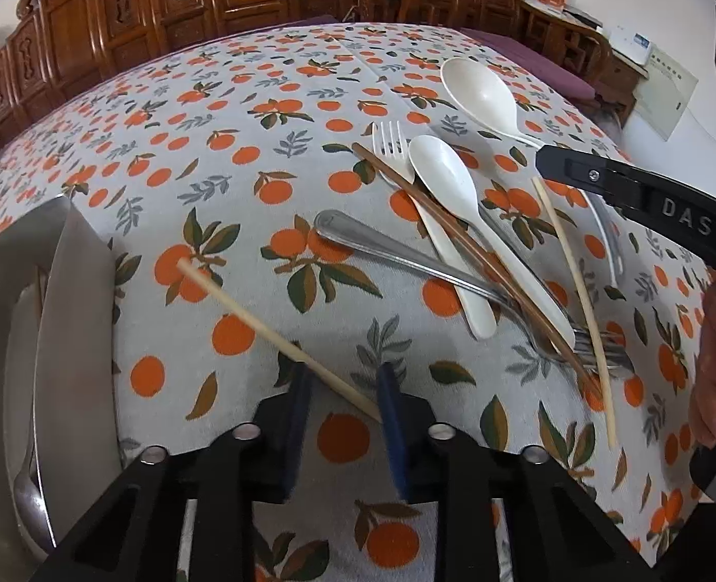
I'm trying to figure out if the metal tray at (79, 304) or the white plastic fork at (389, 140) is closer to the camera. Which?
The metal tray.
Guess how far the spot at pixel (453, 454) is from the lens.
68 mm.
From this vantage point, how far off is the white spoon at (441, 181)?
180 mm.
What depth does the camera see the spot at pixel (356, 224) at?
163 mm.
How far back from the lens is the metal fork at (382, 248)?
157 mm.
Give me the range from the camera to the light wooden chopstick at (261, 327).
140 mm.
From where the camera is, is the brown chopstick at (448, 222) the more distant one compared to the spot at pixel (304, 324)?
Yep.
